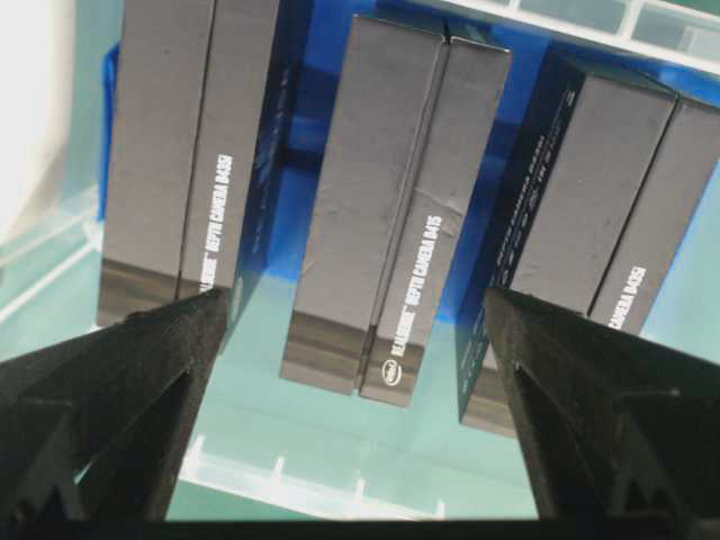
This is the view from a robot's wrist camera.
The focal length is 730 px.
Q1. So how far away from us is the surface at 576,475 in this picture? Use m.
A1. 0.119

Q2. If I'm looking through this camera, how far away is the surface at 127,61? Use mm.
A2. 251

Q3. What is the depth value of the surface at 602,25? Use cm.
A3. 18.3

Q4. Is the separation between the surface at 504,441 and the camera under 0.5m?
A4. yes

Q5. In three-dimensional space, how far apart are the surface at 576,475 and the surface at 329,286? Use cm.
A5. 16.6

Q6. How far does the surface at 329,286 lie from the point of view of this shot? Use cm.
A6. 27.6

